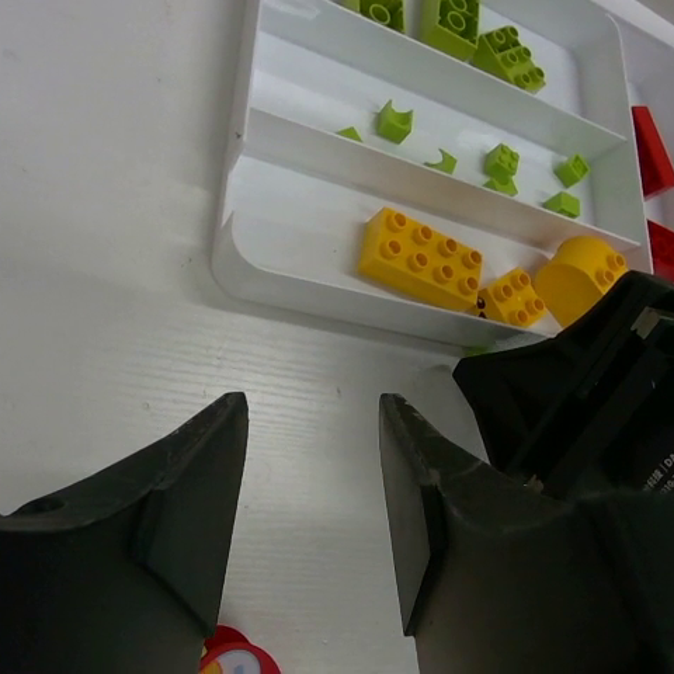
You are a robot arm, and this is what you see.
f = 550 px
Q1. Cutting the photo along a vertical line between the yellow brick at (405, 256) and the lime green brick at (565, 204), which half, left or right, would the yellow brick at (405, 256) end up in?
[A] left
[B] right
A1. [A] left

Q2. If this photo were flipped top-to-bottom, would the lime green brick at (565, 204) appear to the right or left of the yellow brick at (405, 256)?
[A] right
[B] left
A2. [A] right

